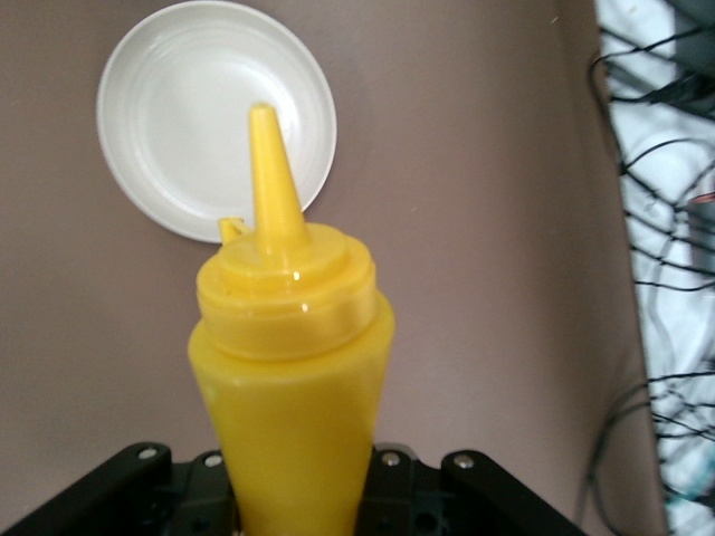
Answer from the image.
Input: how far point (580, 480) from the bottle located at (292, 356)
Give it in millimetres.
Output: Approx. 618 mm
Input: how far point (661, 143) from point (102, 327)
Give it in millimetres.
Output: Approx. 610 mm
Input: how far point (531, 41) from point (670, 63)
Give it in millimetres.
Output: Approx. 151 mm
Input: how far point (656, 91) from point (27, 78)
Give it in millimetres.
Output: Approx. 593 mm
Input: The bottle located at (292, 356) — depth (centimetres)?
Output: Approx. 8.5 cm
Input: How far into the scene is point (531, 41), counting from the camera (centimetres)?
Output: Approx. 41.4 cm
